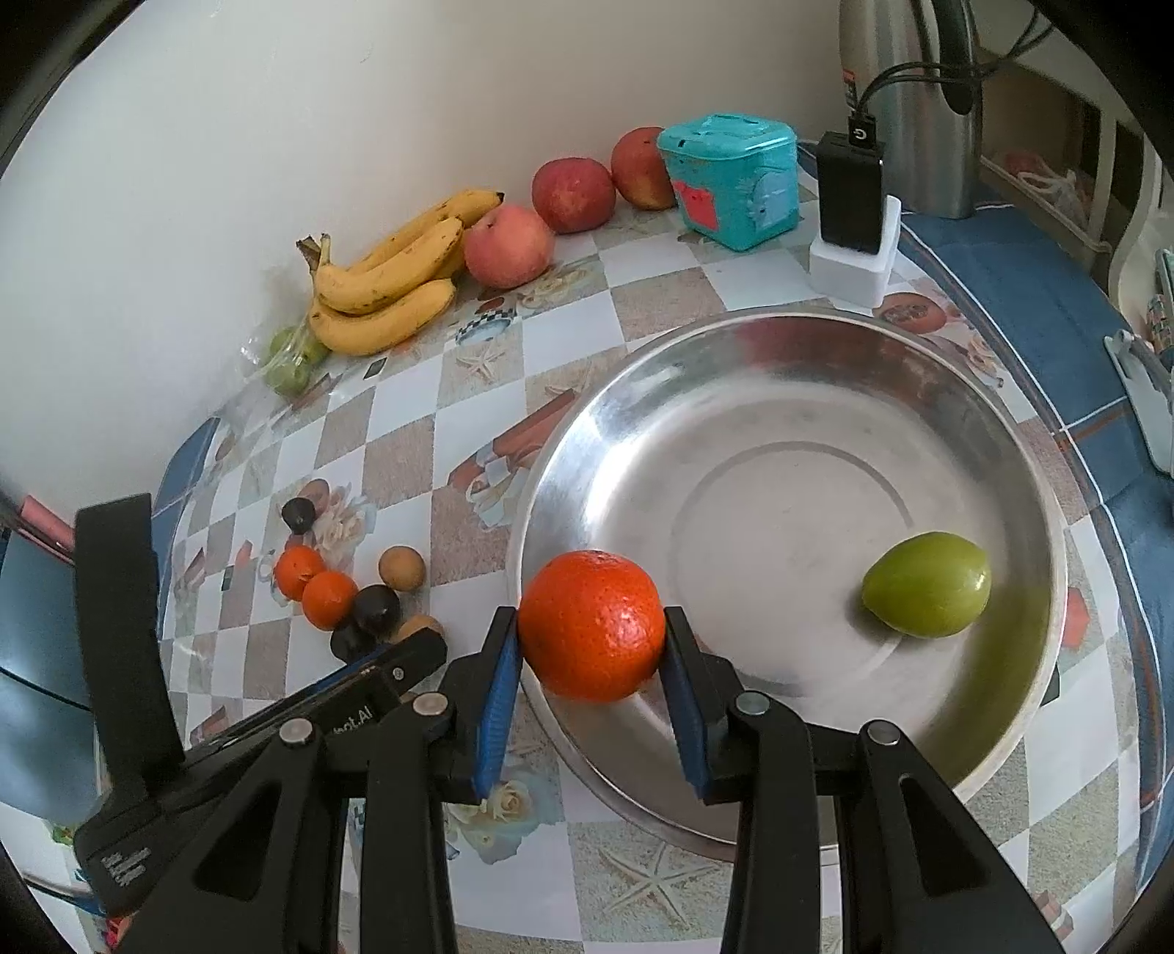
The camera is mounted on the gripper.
Which way would you flick the green fruit seen at (931, 584), right or left from the camera's view, to widen its gap to the orange seen at (588, 614)?
Answer: Right
To put the black adapter at the image centre by sliding the object itself, should it move right or left?
Answer: Left
Suppose wrapping paper unrolled sideways across the frame reached the green fruit seen at (931, 584) first and the orange seen at (588, 614) second. Which edge, right or left, did it start at?
Answer: Right
Compared with the black adapter, does the orange seen at (588, 614) need the focus ring turned more toward minimum focus?
Answer: Yes
If your eyes travel down the frame, which of the orange seen at (588, 614) or the black adapter is the final one they meet?
Answer: The orange
